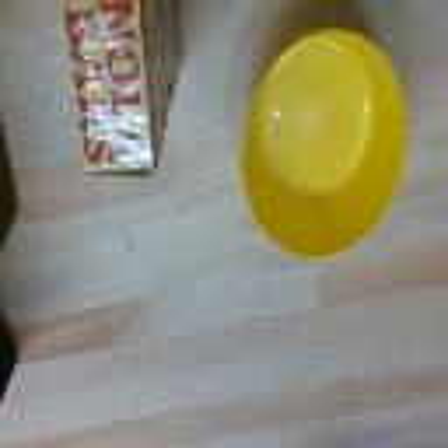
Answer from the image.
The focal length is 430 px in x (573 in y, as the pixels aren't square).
Operator: Is the breadth of the yellow bowl smaller than 200 mm? Reply YES or NO.
Robot: YES.
Operator: Depth to the yellow bowl, please. Answer in millimetres.
Robot: 320 mm.
